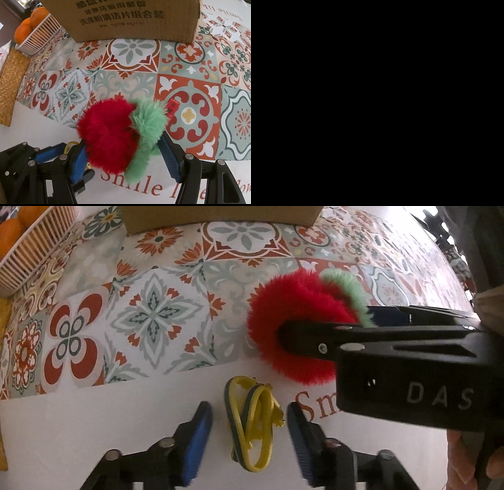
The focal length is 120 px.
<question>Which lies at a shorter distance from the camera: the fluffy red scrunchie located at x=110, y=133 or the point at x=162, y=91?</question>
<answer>The fluffy red scrunchie located at x=110, y=133 is the nearer one.</answer>
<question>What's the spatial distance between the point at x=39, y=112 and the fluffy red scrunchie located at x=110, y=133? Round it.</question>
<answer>They're about 0.20 m apart.</answer>
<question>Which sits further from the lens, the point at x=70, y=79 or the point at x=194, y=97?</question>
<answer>The more distant is the point at x=70, y=79.</answer>
